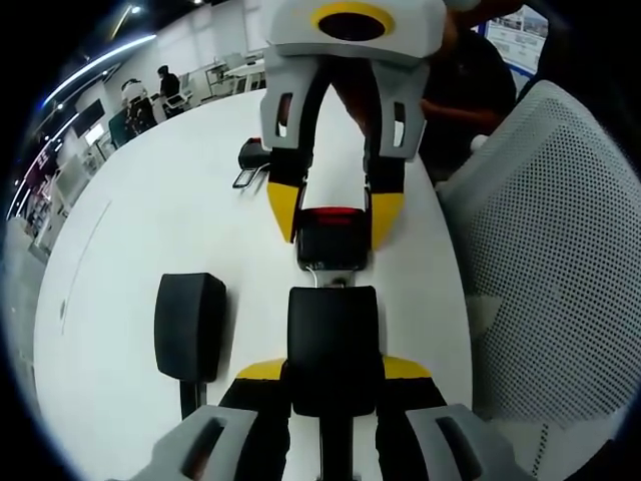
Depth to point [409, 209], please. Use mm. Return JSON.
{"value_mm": 184}
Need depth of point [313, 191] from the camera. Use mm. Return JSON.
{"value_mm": 196}
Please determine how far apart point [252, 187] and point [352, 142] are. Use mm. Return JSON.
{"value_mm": 137}
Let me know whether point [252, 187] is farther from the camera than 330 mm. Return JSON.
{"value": false}
